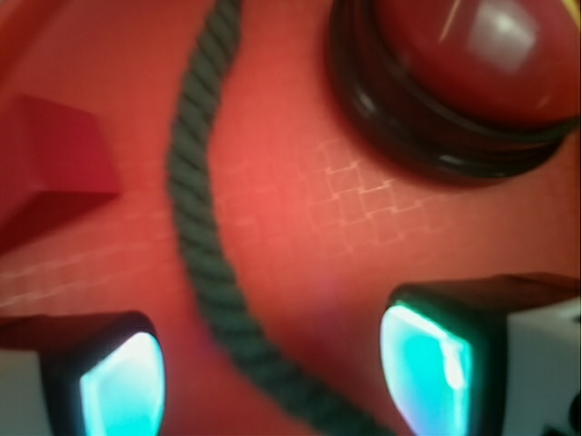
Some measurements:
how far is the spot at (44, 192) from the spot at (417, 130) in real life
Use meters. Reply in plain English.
Straight-line distance, the spot at (417, 130) to the spot at (44, 192): 0.096 m.
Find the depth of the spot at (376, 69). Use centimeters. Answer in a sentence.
The distance between the lens and the spot at (376, 69) is 7.5 cm.
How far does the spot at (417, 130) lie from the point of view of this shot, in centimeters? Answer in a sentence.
The depth of the spot at (417, 130) is 7.8 cm.
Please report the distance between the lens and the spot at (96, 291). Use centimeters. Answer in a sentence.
In camera coordinates, the spot at (96, 291) has a depth of 8.7 cm.
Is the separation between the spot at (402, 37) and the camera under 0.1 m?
yes
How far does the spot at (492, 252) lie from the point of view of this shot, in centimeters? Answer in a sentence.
From where the picture was taken, the spot at (492, 252) is about 8.9 cm away.
